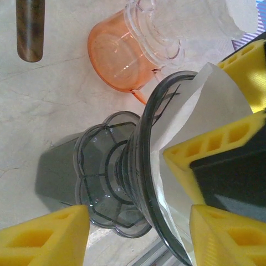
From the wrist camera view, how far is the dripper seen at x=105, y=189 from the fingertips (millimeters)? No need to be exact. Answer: about 65 mm
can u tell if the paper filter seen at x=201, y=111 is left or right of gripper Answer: right
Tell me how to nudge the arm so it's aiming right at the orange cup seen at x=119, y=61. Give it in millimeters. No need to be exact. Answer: 25 mm to the left; 31 mm up
